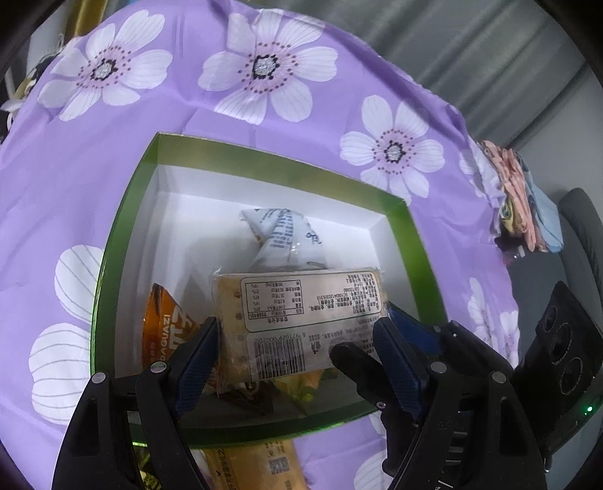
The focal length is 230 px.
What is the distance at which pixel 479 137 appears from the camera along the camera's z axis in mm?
792

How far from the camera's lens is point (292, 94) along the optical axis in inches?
12.27

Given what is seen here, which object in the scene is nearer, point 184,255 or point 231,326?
point 231,326

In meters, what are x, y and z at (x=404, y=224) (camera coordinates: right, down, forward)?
(0.120, -0.038, 0.244)

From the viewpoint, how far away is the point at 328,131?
0.364m

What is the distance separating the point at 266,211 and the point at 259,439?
6.40 inches

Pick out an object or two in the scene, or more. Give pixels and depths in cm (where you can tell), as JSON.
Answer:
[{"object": "shiny green card box", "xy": [124, 211], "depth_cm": 10.5}, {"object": "purple floral cloth", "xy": [75, 181]}, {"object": "crackers", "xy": [302, 313], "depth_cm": 11.4}]

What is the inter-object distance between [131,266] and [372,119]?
424mm

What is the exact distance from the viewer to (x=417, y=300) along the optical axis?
218mm

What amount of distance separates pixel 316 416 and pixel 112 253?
152 mm

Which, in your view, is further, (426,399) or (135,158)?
(135,158)

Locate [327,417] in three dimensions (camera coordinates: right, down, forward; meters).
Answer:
(0.017, 0.095, 0.114)

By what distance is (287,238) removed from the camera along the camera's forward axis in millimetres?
174

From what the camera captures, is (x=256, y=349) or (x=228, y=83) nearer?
(x=256, y=349)

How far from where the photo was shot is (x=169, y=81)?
25.1cm

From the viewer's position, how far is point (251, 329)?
0.103 metres

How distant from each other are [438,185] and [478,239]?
0.242m

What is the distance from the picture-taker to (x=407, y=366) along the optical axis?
72 millimetres
